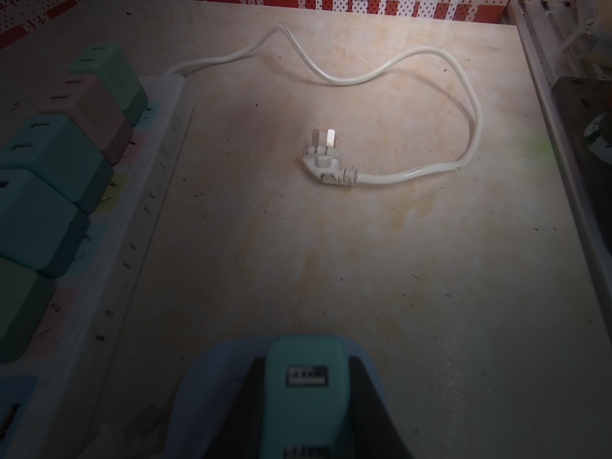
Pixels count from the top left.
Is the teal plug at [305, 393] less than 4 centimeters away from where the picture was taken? Nope.
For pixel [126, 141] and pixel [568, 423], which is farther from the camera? Pixel [126, 141].
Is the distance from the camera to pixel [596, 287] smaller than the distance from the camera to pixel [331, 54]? Yep.
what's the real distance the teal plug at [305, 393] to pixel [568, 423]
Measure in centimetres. 15.5 centimeters.
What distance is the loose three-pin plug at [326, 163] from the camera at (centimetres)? 20.1 centimeters.
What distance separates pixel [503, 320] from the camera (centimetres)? 15.9 centimeters.
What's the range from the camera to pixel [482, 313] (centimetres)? 16.1 centimeters.
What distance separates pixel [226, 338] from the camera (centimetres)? 16.0 centimeters.
